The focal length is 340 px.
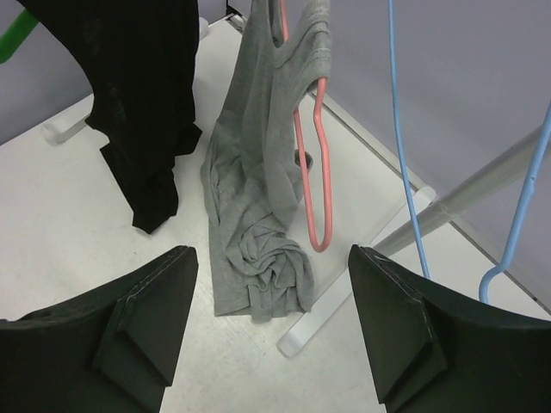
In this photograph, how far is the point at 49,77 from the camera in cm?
56.7

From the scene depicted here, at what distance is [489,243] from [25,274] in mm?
753

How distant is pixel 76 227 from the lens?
1.711ft

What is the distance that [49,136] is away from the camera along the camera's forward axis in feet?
1.84

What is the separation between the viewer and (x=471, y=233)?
1.970 ft

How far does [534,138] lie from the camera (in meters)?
0.21

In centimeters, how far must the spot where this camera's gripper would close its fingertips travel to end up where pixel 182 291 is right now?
4.0

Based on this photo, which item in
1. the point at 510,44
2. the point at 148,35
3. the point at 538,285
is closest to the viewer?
the point at 148,35

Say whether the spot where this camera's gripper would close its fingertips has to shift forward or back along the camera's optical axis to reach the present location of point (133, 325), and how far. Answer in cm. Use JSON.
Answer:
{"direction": "back", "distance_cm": 6.3}

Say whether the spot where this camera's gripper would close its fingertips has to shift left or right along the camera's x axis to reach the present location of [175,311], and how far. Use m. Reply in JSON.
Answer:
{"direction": "left", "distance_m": 0.033}

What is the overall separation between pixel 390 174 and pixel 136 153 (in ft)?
1.43

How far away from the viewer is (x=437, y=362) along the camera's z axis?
0.240 feet

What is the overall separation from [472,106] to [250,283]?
40.8 centimetres

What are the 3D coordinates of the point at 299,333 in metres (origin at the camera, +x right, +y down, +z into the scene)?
(0.036, 0.183, 0.483)

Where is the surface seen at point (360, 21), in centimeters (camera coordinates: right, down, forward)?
(13.6, -29.0, 52.9)

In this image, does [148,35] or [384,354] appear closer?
[384,354]

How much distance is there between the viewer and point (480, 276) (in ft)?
1.88

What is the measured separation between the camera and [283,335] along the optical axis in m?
0.48

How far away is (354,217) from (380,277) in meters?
0.49

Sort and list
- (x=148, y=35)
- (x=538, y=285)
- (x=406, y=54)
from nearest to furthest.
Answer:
(x=148, y=35), (x=406, y=54), (x=538, y=285)

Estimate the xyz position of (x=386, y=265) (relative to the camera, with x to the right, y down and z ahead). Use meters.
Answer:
(0.038, 0.020, 0.115)

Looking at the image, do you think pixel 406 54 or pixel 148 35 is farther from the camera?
pixel 406 54

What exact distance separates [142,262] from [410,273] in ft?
1.57

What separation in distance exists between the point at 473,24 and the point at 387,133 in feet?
0.79

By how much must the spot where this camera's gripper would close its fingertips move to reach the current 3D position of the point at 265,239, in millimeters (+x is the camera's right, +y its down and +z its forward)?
(-9, 32, 356)

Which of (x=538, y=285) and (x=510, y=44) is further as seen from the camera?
(x=538, y=285)

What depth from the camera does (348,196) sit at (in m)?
0.60
